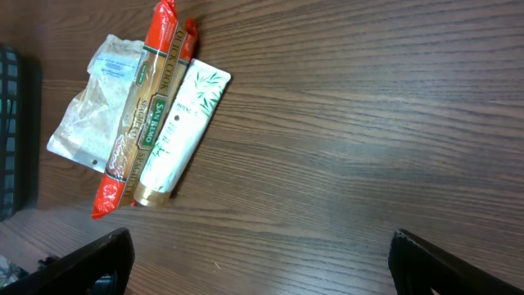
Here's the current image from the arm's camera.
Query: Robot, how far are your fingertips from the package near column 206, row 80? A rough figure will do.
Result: 299 millimeters
